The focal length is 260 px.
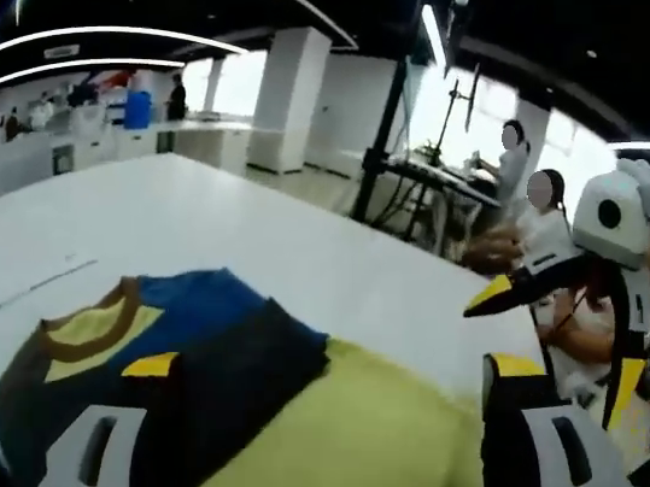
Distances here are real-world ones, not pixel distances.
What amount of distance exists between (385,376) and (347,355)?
0.04m

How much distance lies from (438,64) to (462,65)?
1.440 ft

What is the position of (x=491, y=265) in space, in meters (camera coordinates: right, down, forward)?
(0.940, 0.122, 1.228)

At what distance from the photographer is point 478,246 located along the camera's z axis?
136.6 centimetres

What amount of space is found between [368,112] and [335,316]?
4.66m

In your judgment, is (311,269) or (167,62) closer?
(311,269)

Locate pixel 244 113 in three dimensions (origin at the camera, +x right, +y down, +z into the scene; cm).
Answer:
(-165.3, -263.3, 455.4)

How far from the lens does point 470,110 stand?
1069 millimetres

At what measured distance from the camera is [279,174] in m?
3.93

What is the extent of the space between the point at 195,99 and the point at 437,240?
582.5cm

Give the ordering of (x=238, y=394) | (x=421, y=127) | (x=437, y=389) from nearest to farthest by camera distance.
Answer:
(x=238, y=394) → (x=437, y=389) → (x=421, y=127)

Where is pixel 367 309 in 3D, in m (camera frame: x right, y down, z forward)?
(0.048, 0.074, 0.281)

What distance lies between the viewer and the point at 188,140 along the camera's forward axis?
2.64 meters

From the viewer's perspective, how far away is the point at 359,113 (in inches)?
166.29

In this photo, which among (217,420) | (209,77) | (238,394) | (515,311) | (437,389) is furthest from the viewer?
(209,77)

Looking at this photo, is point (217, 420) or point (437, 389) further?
point (437, 389)

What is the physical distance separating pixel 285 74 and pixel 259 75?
4.027 feet

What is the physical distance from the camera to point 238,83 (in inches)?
174.65

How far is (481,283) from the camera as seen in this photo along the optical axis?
0.40 metres

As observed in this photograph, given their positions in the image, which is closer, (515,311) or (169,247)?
(169,247)

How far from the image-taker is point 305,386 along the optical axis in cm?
17.7

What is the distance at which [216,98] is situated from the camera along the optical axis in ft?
15.41

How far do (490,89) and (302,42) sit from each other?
10.442ft
